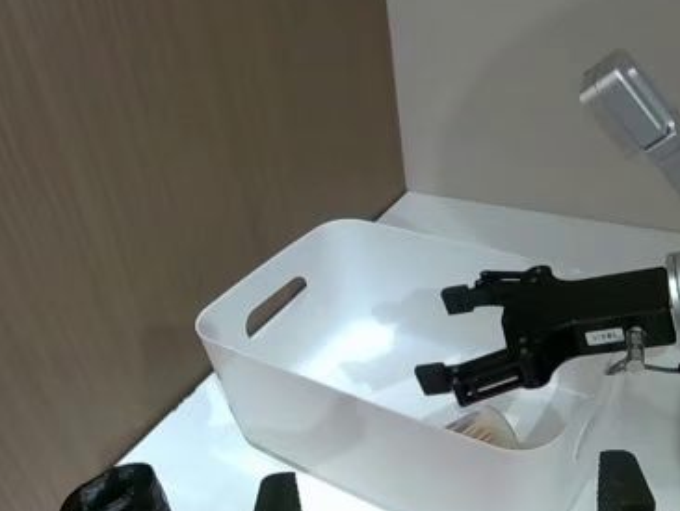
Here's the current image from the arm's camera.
Judging from the image, how far is the spot at pixel (207,432) from the spot at pixel (305,77), in mm? Answer in a sentence.
That's roughly 355 mm.
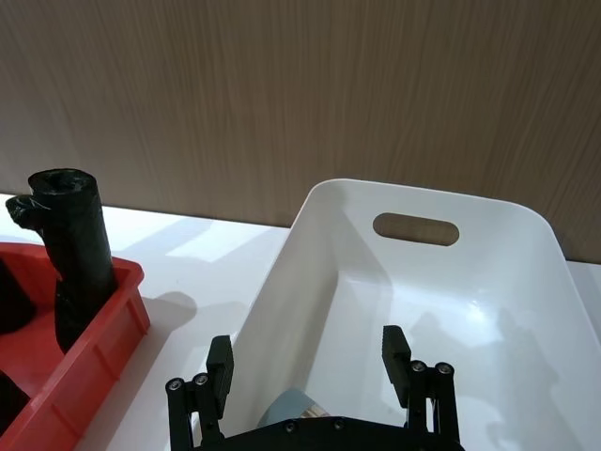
Judging from the image, how far is the spot at pixel (387,202) from the spot at pixel (516,86), in mm? Answer in a sentence.
That's roughly 152 mm.
